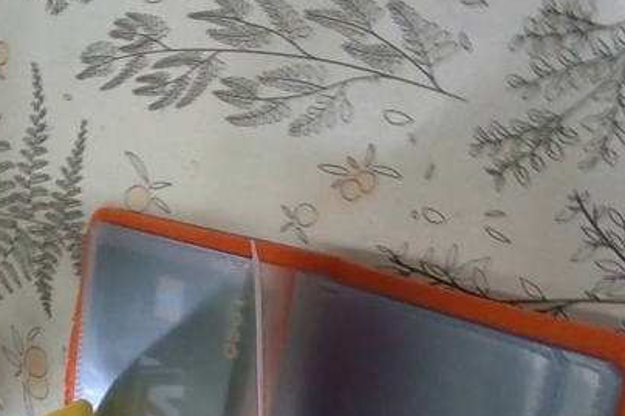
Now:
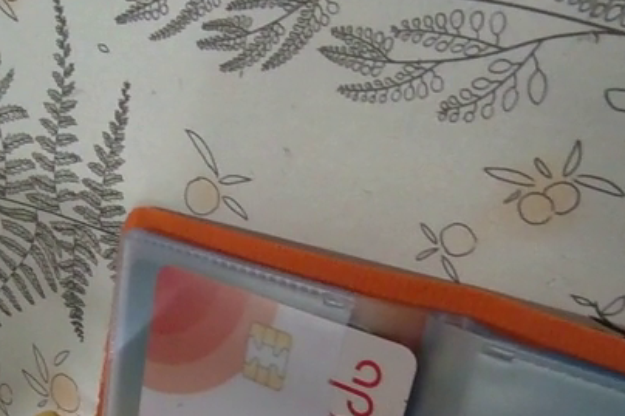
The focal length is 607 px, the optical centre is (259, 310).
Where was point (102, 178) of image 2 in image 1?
[66, 191]
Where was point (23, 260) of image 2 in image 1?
[5, 258]
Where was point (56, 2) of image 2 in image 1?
[33, 65]
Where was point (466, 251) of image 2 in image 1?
[311, 222]
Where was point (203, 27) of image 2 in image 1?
[136, 80]
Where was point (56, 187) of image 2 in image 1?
[31, 200]
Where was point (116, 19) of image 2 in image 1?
[77, 76]
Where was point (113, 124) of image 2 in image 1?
[74, 151]
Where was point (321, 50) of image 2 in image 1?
[213, 93]
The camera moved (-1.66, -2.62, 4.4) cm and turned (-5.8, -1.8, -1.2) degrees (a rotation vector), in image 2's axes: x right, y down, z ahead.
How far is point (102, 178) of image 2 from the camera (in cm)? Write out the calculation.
In image 1: (66, 191)
Lens distortion: small
Without the rotation = (66, 191) rotated by (5.8, 1.8, 1.2) degrees = (85, 123)
Disparity in y = 123 - 178 = -55 px
Pixels from centre = 123 - 310 = -187 px
Depth = (focal length * move down - pixels from centre * move ahead) / disparity = (607 * (-2.62) - (-187) * 4.4) / (-55) = (-1590.34 - (-822.8)) / (-55) = -767.54 / (-55) = 14.0 cm
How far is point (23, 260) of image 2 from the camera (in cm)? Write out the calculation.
In image 1: (5, 258)
Lens distortion: small
Without the rotation = (5, 258) rotated by (5.8, 1.8, 1.2) degrees = (25, 191)
Disparity in y = 191 - 260 = -69 px
Pixels from centre = 191 - 310 = -119 px
Depth = (focal length * move down - pixels from centre * move ahead) / disparity = (607 * (-2.62) - (-119) * 4.4) / (-69) = (-1590.34 - (-523.6)) / (-69) = -1066.74 / (-69) = 15.5 cm
